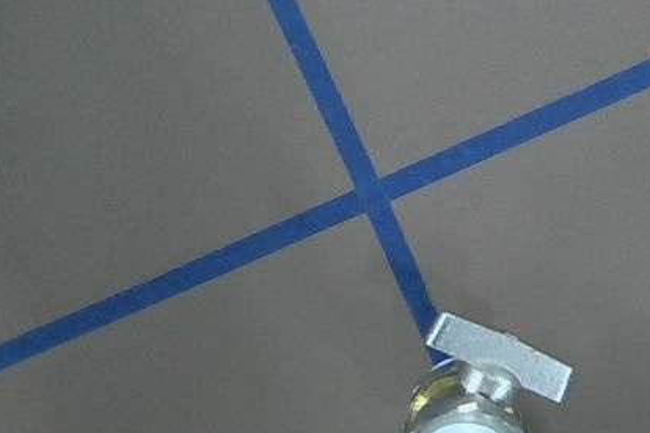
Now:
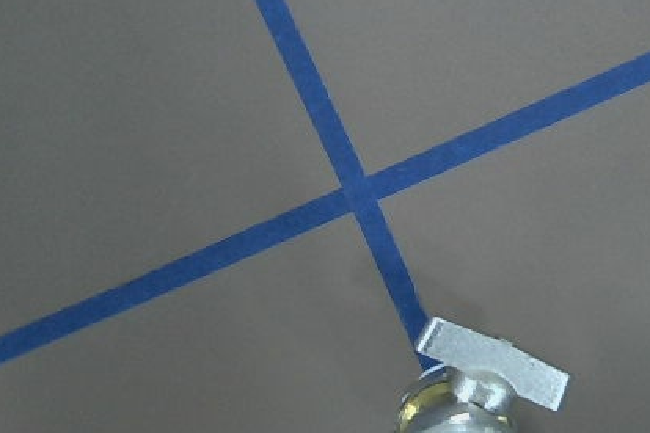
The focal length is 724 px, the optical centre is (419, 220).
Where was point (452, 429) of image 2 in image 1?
[460, 417]
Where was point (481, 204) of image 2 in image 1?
[489, 205]
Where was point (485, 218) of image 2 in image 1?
[493, 219]
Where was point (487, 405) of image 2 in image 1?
[493, 396]
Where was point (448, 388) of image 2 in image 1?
[456, 380]
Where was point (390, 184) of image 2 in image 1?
[401, 185]
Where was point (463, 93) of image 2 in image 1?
[472, 98]
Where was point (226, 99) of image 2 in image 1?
[245, 105]
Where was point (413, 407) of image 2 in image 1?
[423, 398]
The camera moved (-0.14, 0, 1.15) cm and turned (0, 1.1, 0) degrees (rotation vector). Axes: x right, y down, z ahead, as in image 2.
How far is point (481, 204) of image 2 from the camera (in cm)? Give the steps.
Same point in image 1: (489, 205)
Lens distortion: small
Without the rotation = (489, 205) rotated by (0, -1.1, 0) degrees = (475, 205)
Parallax in x = 475 - 481 = -6 px, too small to triangulate
Depth by eye ≈ 27.0 cm
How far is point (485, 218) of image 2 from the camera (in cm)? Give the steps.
Same point in image 1: (493, 219)
Lens distortion: small
Without the rotation = (493, 219) rotated by (0, -1.1, 0) degrees = (479, 219)
Parallax in x = 479 - 485 = -6 px, too small to triangulate
Depth by eye ≈ 27.1 cm
